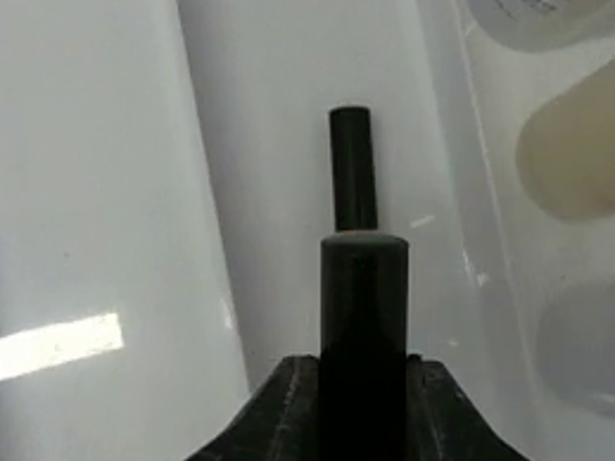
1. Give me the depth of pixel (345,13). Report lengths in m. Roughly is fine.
Approx. 0.30 meters.
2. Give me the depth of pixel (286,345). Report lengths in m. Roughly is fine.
Approx. 0.29 meters.
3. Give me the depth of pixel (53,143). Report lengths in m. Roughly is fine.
Approx. 0.29 meters.
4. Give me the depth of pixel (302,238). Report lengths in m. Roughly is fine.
Approx. 0.29 meters.
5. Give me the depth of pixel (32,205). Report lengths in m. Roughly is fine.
Approx. 0.28 meters.
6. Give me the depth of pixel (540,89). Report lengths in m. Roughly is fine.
Approx. 0.31 meters.
